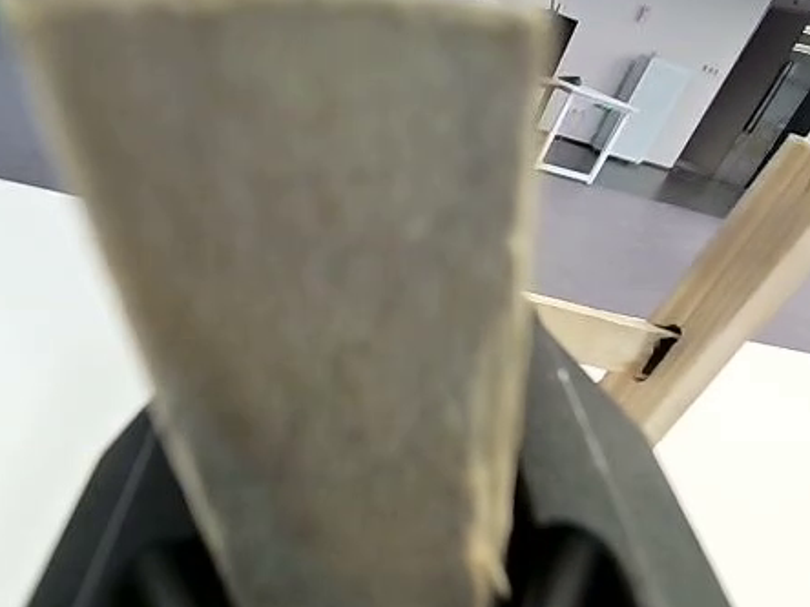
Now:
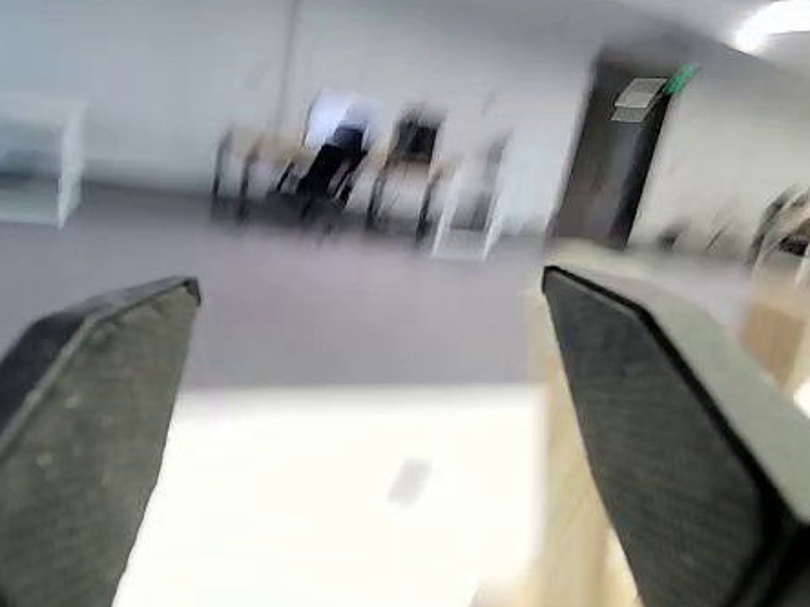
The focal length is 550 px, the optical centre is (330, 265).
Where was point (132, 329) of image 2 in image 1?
on the gripper
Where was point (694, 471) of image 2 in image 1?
on the gripper
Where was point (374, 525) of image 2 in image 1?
hidden
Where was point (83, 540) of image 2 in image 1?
on the gripper
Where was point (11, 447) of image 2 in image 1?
on the gripper
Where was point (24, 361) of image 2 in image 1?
on the gripper
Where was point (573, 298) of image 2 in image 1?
on the gripper
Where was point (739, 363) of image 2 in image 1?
on the gripper
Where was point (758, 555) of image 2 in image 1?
on the gripper
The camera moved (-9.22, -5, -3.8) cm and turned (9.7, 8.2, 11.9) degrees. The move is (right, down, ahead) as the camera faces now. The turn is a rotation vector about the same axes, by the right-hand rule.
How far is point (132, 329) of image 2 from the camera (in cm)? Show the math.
Match in image 1: it moves with the camera, so can't triangulate
Depth ≈ 7.6 cm
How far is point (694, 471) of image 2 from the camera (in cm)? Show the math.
Match in image 1: it moves with the camera, so can't triangulate
Depth ≈ 5.9 cm
